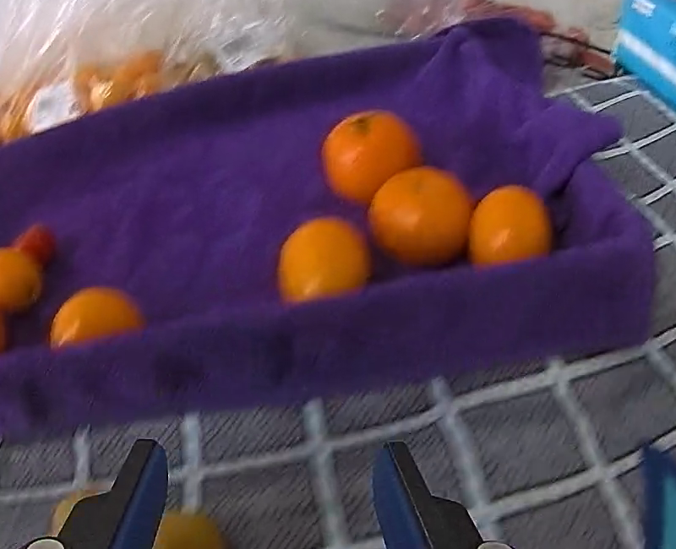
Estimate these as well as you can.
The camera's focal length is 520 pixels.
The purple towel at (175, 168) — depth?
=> 0.289 m
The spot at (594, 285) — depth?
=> 0.157 m
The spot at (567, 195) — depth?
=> 0.202 m
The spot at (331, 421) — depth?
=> 0.166 m
